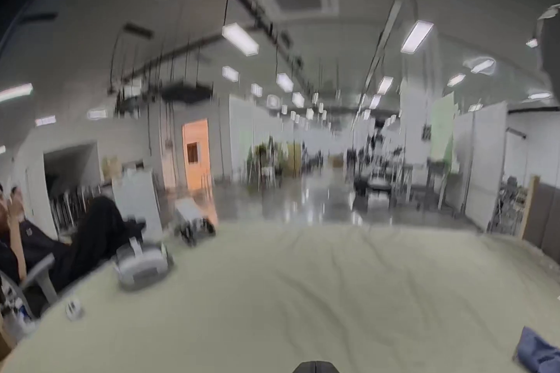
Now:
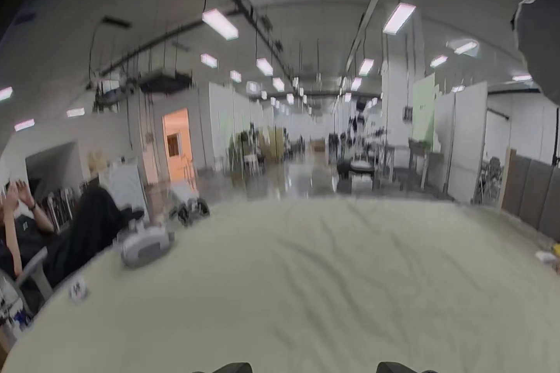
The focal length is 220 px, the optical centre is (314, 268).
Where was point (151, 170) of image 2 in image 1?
[169, 175]
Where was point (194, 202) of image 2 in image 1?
[200, 222]
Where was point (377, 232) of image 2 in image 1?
[391, 269]
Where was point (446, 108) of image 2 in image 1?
[465, 128]
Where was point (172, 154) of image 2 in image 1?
[191, 161]
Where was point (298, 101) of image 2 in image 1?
[318, 117]
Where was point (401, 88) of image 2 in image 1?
[420, 107]
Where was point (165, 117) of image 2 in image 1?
[185, 125]
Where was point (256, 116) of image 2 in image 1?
[275, 129]
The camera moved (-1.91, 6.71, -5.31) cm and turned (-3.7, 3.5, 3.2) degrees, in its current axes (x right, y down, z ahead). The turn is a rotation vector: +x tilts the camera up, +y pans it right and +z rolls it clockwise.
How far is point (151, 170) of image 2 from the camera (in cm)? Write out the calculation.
Match in image 1: (169, 175)
Lens distortion: too large to triangulate
Depth by eye ~ 523.5 cm
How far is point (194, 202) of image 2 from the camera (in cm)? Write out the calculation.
Match in image 1: (200, 222)
Lens distortion: too large to triangulate
Depth by eye ~ 84.0 cm
